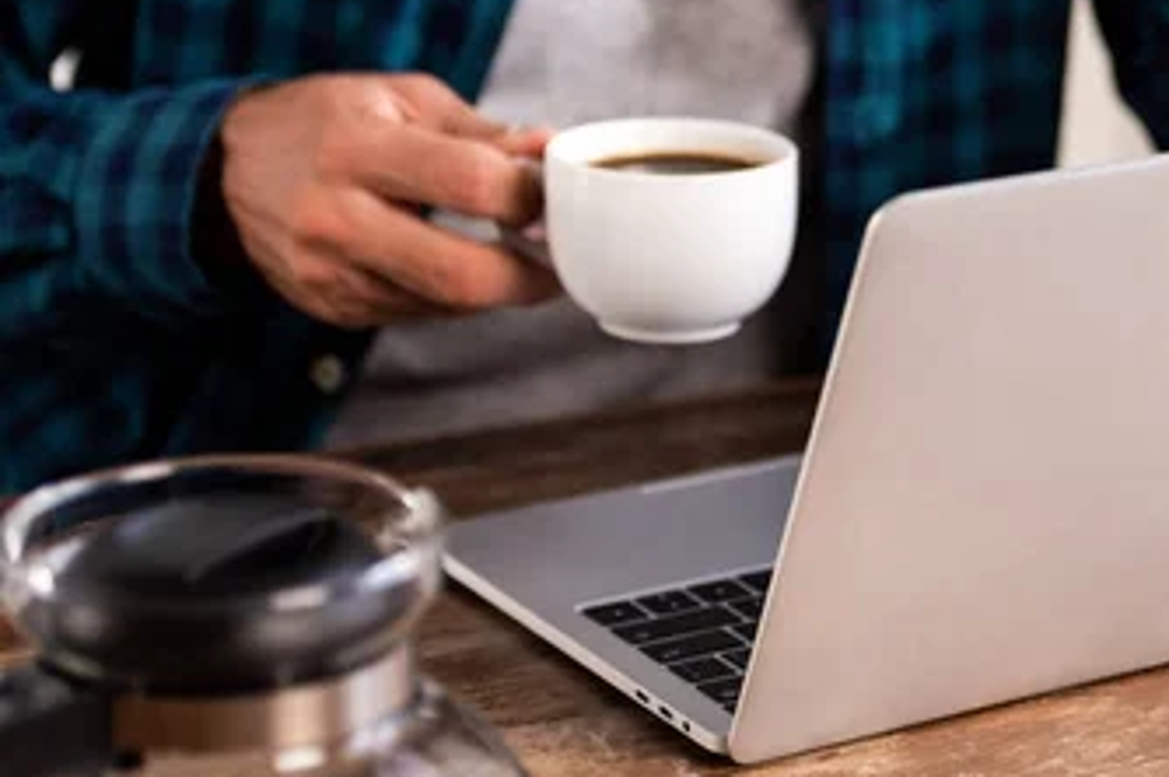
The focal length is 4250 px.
<question>How far does the camera sit from the silver laptop at pixel (1132, 421) (metres)? Leave out the unit.</question>
<answer>1.20</answer>
<question>How far does the camera sit from the spot at (481, 463) (metres)? Leave out the unit.</question>
<answer>1.42</answer>
<question>How far does the camera sit from the black jar lid at pixel (222, 596) (metres)? Leave out the unit.</question>
<answer>0.98</answer>
